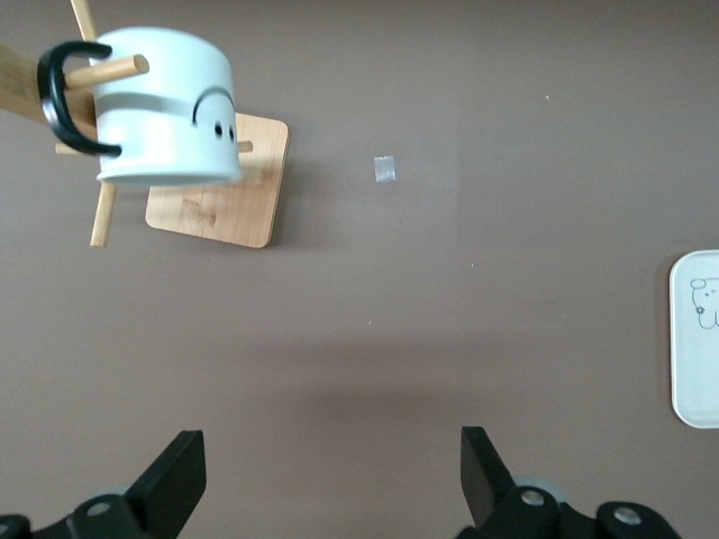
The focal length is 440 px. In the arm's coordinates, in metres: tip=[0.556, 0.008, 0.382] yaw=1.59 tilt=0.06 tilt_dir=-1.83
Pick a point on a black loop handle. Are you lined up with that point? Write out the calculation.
Black loop handle: pixel (51, 78)
Going straight down, the gripper lands at: (372, 301)
Error right in the picture ≈ -0.161 m
Error up in the picture ≈ 0.167 m
Picture right, in the arm's axes = (cos(yaw), sin(yaw)) = (cos(1.59), sin(1.59)) = (-0.019, 1.000)
Picture up, in the arm's axes = (-sin(yaw), cos(yaw)) = (-1.000, -0.019)
Move = error right × picture right + error up × picture up = -0.161 × (-0.019, 1.000) + 0.167 × (-1.000, -0.019) = (-0.164, -0.164) m
Goal = tip + move = (0.556, 0.008) + (-0.164, -0.164) = (0.392, -0.156) m
Length of the move = √((-0.164)² + (-0.164)²) = 0.232 m
Lined up (within 0.02 m)? 0.232 ≥ 0.02, so no
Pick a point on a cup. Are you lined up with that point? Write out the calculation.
Cup: pixel (165, 120)
Going straight down, the gripper lands at: (372, 301)
Error right in the picture ≈ -0.117 m
Error up in the picture ≈ 0.153 m
Picture right, in the arm's axes = (cos(yaw), sin(yaw)) = (cos(1.59), sin(1.59)) = (-0.019, 1.000)
Picture up, in the arm's axes = (-sin(yaw), cos(yaw)) = (-1.000, -0.019)
Move = error right × picture right + error up × picture up = -0.117 × (-0.019, 1.000) + 0.153 × (-1.000, -0.019) = (-0.151, -0.120) m
Goal = tip + move = (0.556, 0.008) + (-0.151, -0.120) = (0.405, -0.112) m
Length of the move = √((-0.151)² + (-0.120)²) = 0.193 m
Lined up (within 0.02 m)? 0.193 ≥ 0.02, so no
